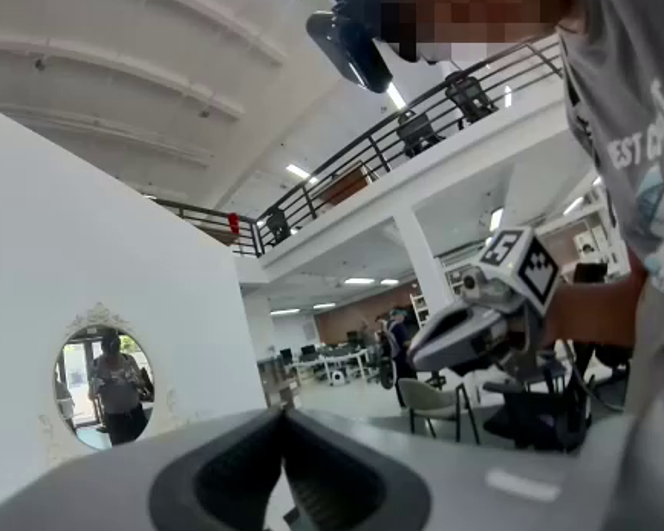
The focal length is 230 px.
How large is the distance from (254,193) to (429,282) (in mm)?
5288

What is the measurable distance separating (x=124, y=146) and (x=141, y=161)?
0.594 meters

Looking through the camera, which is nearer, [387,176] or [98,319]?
[98,319]

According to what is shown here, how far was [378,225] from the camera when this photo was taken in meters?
3.344

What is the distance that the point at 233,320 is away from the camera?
148.2 centimetres

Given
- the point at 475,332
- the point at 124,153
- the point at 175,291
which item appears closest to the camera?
the point at 475,332

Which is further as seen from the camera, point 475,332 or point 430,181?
point 430,181

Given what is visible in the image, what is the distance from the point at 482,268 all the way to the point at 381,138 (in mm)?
3960

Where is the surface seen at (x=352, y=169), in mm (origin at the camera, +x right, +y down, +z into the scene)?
(367, -1562, 3749)

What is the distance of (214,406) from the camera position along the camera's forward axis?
1067 millimetres

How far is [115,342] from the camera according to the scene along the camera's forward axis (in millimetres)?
763

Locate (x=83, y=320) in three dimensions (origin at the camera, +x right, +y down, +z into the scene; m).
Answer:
(-1.124, 0.225, 0.657)

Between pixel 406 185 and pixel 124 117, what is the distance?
553.9 cm

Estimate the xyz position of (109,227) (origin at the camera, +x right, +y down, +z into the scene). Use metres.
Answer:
(-1.241, -0.267, 0.942)

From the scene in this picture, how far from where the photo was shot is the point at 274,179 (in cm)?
612.3

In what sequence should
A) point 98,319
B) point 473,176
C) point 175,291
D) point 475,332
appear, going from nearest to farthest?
point 475,332
point 98,319
point 175,291
point 473,176

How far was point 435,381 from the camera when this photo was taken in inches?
138.36

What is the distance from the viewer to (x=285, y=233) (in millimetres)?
4434

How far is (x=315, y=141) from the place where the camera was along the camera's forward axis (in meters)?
5.508

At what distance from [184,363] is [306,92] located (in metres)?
5.398

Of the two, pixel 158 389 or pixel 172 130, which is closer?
pixel 158 389

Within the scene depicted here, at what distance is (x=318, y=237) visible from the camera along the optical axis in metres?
3.645

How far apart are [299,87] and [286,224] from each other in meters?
3.008
